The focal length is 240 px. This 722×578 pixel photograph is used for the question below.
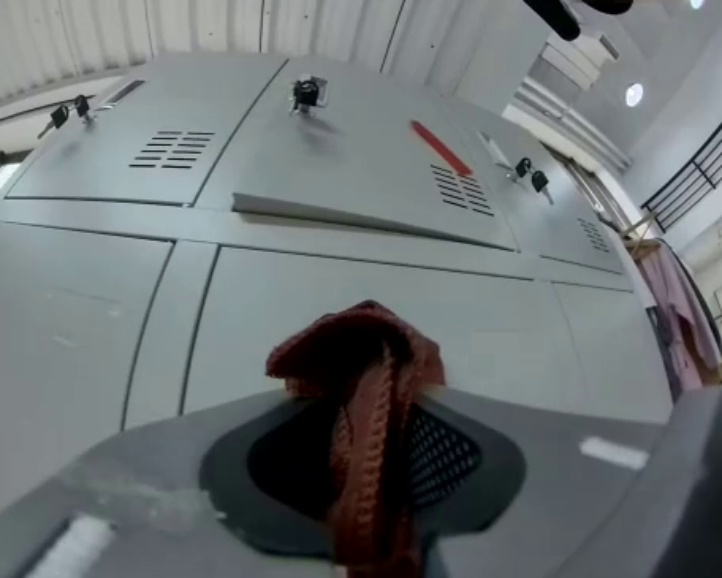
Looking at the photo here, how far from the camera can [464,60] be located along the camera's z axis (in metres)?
1.00

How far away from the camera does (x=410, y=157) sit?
0.741ft

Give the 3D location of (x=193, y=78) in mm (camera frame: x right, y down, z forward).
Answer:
(-248, -306, 224)

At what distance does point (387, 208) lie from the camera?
7.00 inches

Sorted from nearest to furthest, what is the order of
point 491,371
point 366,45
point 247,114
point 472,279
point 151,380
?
point 151,380 < point 491,371 < point 472,279 < point 247,114 < point 366,45

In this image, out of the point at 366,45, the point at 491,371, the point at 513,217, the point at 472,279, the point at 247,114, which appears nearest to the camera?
the point at 491,371

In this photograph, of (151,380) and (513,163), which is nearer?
(151,380)

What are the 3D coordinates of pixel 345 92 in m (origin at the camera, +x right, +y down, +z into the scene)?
(-0.018, -0.271, 0.265)

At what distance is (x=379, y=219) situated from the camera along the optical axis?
0.17 meters

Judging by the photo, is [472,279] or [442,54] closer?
[472,279]

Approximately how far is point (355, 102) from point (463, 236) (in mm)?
229

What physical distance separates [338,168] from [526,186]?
288mm

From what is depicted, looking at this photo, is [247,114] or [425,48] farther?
[425,48]

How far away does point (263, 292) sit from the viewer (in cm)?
13.3

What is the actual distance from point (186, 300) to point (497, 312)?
210 mm

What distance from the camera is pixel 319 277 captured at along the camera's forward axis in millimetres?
146

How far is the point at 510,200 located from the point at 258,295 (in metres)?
0.29

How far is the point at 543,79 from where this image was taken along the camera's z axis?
8.186 feet

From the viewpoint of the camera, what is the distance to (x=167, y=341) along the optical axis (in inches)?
4.16

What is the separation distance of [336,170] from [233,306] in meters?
0.13

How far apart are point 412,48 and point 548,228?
4.829 feet

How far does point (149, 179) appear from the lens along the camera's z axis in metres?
0.14

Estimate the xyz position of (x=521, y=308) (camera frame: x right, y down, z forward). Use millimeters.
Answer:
(132, 18, 180)
